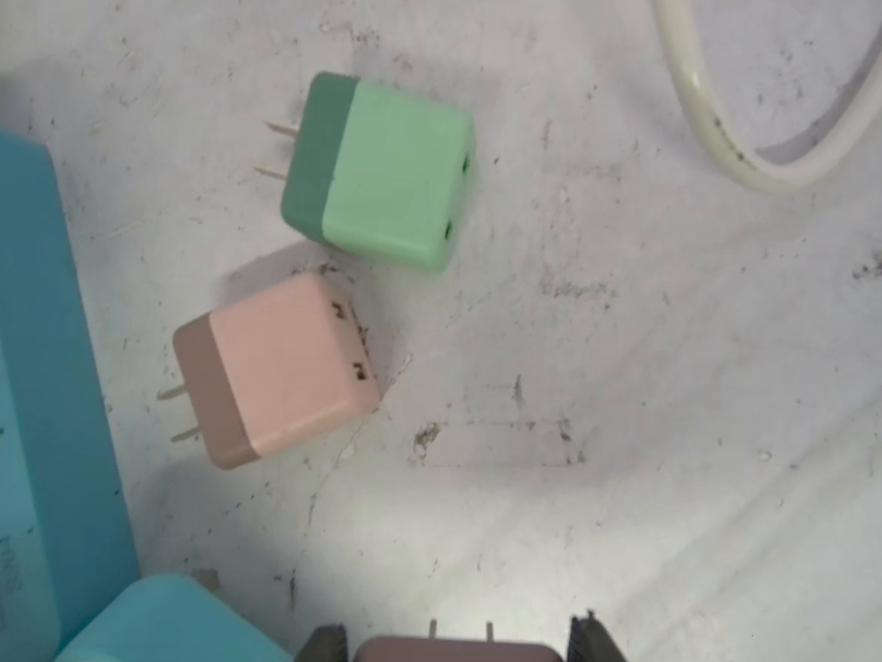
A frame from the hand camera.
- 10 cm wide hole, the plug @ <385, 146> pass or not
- yes
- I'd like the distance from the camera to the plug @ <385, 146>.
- around 13.2 cm
